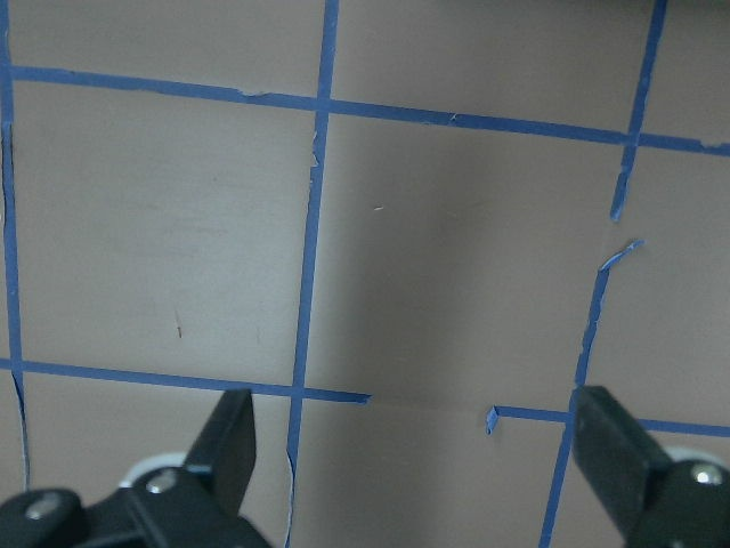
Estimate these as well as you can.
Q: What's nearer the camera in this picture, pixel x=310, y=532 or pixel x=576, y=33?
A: Pixel x=576, y=33.
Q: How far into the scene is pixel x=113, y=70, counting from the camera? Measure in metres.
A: Approx. 0.394 metres.
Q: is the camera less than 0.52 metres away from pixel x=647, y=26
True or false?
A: True.
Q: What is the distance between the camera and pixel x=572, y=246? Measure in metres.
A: Approx. 0.433 metres.
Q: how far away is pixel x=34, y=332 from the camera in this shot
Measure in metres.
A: Approx. 0.441 metres.
